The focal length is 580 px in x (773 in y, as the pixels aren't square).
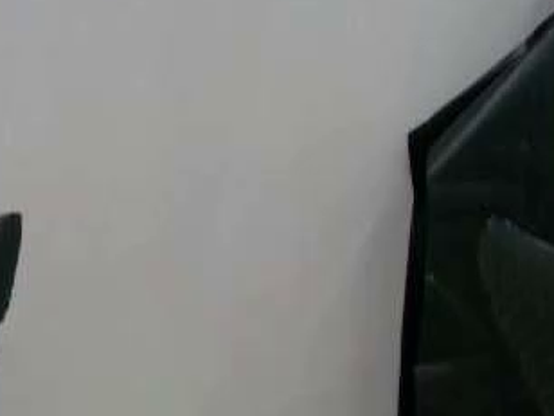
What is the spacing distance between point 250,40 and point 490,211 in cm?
24.0

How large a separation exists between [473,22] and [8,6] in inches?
16.84

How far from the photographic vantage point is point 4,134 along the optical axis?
0.54m

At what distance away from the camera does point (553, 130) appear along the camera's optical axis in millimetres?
530

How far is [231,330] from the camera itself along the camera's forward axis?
1.922 feet

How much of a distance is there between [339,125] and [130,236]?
0.710 feet

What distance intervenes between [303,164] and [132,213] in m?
0.17

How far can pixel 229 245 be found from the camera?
572 mm

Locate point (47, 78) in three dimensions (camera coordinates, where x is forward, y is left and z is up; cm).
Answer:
(53.3, 21.8, 9.2)

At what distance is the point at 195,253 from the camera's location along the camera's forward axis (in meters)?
0.57

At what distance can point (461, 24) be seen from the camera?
1.827 feet

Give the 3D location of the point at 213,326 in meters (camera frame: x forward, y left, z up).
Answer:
(0.584, 0.066, -0.090)

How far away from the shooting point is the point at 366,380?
1.980ft

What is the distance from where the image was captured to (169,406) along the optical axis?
594 mm

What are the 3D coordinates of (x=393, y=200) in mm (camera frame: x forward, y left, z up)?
(577, -108, 5)

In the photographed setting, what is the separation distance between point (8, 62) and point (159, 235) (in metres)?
0.19

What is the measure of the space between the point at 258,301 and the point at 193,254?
7.4 centimetres

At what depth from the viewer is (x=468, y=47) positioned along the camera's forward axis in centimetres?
56.1
